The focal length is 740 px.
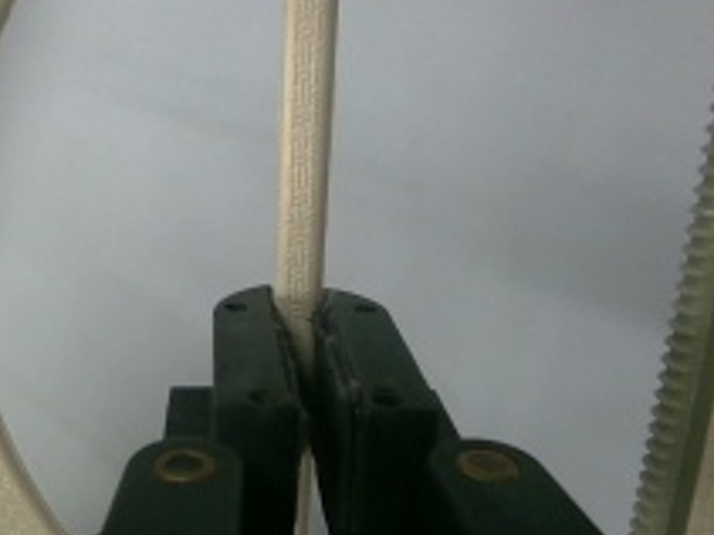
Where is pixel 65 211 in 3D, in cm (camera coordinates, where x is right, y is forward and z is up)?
(-10.9, 26.3, 2.1)

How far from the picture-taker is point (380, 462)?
74 mm

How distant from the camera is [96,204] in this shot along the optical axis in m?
0.255

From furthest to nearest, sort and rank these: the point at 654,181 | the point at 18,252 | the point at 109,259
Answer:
1. the point at 18,252
2. the point at 109,259
3. the point at 654,181

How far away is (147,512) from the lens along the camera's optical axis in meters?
0.059

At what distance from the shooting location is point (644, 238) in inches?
6.53

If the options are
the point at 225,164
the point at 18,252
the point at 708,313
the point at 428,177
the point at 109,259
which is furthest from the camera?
the point at 18,252

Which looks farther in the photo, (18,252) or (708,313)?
(18,252)

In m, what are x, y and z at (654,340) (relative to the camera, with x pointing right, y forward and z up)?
(0.060, 0.162, -0.015)

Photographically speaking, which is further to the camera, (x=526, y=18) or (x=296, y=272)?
(x=526, y=18)

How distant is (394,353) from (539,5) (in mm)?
128

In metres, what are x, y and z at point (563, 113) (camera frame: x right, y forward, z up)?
(0.045, 0.177, 0.034)

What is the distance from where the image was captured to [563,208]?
175mm

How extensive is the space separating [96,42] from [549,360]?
197 mm

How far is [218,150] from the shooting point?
0.750ft

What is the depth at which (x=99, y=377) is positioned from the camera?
0.244m

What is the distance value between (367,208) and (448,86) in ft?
0.119

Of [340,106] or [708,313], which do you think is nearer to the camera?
[708,313]

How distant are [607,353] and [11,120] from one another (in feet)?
0.795

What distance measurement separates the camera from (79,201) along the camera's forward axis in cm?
26.0

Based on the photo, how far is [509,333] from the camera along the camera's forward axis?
0.177 metres

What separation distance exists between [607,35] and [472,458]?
0.130m

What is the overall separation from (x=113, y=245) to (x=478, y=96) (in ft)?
0.436
